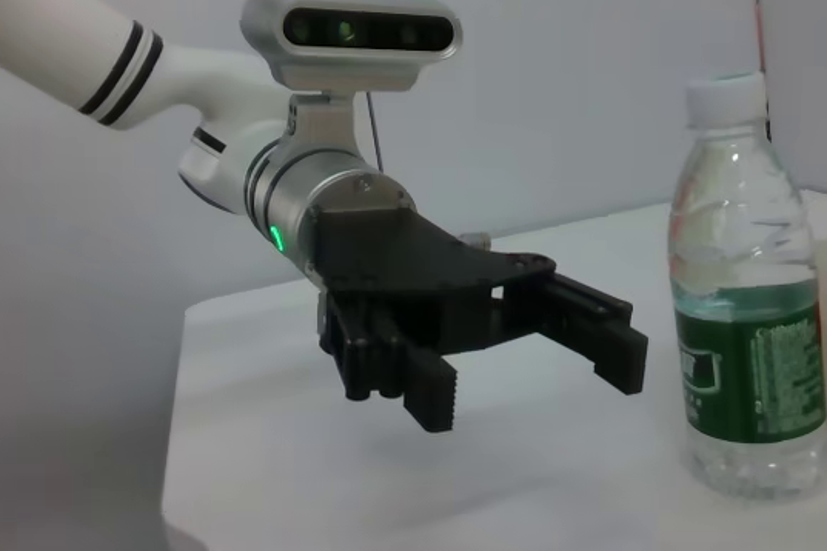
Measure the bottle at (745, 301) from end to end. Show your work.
True span ≈ 17.5 cm
Edge pixels: (722, 79), (766, 498)
Span in pixels = sqrt((766 - 722)^2 + (498 - 79)^2) = 421 px
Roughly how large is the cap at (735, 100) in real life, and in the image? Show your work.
True span ≈ 3.1 cm
Edge pixels: (687, 107), (766, 96)
Span in pixels = sqrt((766 - 687)^2 + (107 - 96)^2) = 80 px
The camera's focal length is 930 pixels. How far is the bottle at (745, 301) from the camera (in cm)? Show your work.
Distance from the camera = focal length * true span / span in pixels = 930 * 17.5 / 421 = 38.7 cm
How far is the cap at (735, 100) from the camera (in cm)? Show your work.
Distance from the camera = focal length * true span / span in pixels = 930 * 3.1 / 80 = 36.0 cm
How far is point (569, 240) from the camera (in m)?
0.86
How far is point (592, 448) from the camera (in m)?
0.46
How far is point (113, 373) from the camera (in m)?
0.85
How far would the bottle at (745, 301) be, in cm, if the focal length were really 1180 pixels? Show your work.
Distance from the camera = focal length * true span / span in pixels = 1180 * 17.5 / 421 = 49.0 cm
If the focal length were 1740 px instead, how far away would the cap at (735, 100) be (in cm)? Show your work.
Distance from the camera = focal length * true span / span in pixels = 1740 * 3.1 / 80 = 67.4 cm
